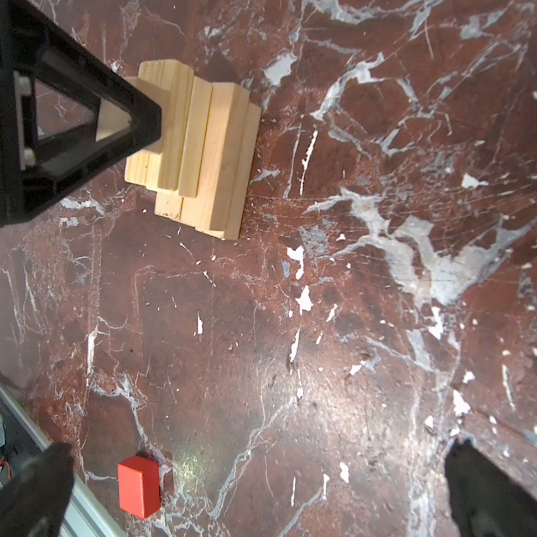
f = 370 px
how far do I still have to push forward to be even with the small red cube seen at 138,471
111 millimetres
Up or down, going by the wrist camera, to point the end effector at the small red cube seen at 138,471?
down
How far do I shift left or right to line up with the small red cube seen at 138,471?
left 82 millimetres
